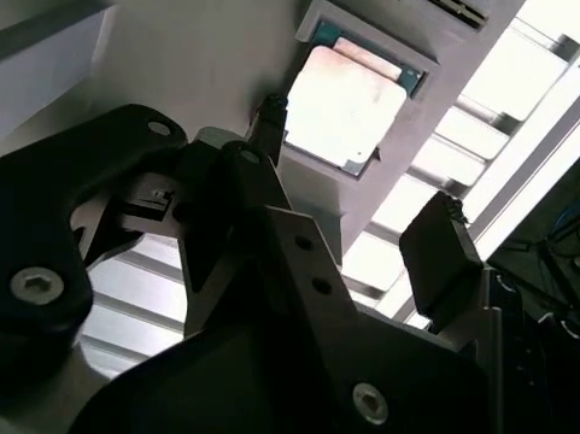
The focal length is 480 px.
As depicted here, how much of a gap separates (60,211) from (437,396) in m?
0.066

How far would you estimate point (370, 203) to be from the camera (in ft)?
0.775

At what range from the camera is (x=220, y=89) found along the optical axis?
20.7 centimetres

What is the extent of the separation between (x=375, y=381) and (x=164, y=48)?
17.2cm

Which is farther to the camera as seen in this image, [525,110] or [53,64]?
[525,110]

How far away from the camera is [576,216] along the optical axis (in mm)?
1097

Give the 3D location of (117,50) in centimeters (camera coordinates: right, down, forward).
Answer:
(-7.1, -6.9, 20.0)

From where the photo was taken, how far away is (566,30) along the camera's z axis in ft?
0.622

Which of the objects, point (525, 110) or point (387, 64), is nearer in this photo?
point (387, 64)

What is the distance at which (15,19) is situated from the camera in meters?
0.197

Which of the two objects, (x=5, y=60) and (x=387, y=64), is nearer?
(x=5, y=60)

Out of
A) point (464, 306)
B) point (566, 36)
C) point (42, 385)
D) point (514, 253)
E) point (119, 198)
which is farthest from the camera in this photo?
point (514, 253)

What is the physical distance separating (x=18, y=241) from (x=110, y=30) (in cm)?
15.3

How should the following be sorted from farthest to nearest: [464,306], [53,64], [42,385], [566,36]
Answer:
[566,36] > [53,64] > [464,306] > [42,385]

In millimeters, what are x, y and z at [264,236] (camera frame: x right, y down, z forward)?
(-5, 4, 89)

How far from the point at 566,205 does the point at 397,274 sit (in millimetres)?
1120

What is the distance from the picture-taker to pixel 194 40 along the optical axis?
0.642ft

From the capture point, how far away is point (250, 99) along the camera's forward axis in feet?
0.685

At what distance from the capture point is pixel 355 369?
6.8 centimetres

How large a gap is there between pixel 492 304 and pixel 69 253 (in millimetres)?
85

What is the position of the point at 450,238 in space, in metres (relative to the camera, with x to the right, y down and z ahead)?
(0.045, 0.006, 0.133)

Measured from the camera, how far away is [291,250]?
85 mm

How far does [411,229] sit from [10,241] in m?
0.112
